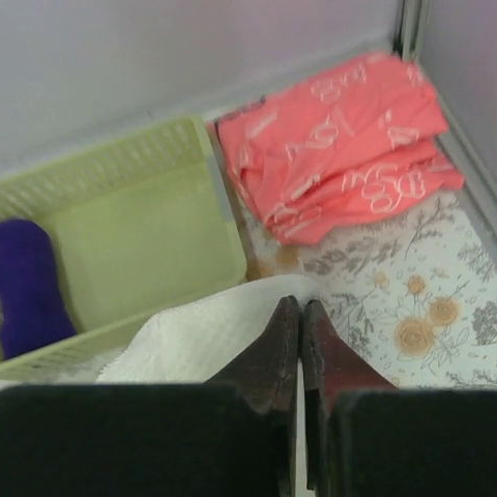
the white towel at (198, 333) left-right relation to gripper: left
the purple towel at (15, 242) depth along approach from fingertips: 22.4 centimeters
